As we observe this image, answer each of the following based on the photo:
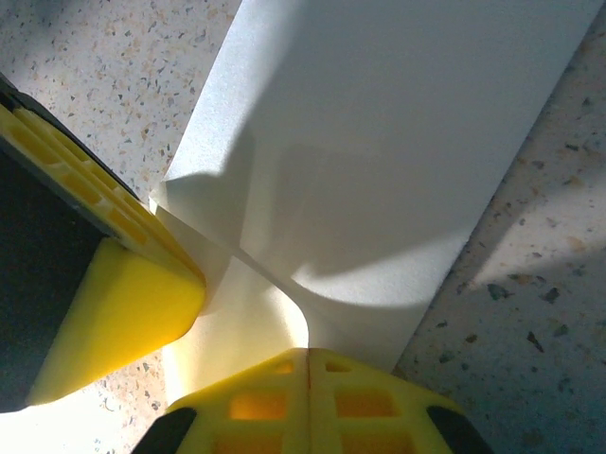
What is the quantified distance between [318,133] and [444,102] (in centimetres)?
3.4

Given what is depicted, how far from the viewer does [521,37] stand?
0.085 m

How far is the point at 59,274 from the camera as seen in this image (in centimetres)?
6.2

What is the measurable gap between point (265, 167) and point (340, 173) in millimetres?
24

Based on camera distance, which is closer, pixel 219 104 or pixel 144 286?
pixel 144 286

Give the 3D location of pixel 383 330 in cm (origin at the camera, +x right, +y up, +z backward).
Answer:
(1.9, -2.4, -9.0)

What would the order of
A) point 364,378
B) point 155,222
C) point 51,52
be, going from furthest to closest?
point 51,52 > point 155,222 > point 364,378

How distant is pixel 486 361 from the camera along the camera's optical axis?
0.261ft

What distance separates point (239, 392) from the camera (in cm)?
7.1

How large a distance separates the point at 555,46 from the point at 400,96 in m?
0.035

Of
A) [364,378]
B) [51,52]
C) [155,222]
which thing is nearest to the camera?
[364,378]

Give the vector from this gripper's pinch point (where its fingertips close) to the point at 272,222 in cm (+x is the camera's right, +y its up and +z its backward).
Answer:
(-1.1, 3.7, -1.4)

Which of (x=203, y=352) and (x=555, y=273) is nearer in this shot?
(x=555, y=273)

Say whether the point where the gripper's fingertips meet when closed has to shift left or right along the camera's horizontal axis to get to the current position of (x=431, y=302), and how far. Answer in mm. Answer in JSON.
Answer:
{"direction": "right", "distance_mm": 28}

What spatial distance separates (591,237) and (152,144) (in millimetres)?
131

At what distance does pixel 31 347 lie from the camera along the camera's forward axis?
0.063m

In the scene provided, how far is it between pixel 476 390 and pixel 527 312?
20mm

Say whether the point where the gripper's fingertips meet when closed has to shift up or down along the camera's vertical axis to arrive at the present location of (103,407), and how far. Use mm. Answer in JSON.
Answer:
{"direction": "down", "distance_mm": 26}

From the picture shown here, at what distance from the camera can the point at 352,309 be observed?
0.094 meters

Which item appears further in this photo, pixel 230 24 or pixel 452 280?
pixel 230 24

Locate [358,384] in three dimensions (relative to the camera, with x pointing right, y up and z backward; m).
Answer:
(0.010, -0.030, -0.072)

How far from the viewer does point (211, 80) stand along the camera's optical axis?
12.4 cm

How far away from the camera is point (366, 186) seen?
0.316 feet

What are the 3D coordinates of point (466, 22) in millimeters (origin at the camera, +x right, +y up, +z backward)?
(40, 52, -91)

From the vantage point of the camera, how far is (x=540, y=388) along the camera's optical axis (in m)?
0.075

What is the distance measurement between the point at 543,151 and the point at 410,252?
3.6cm

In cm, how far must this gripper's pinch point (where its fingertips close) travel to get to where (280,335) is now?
1.3
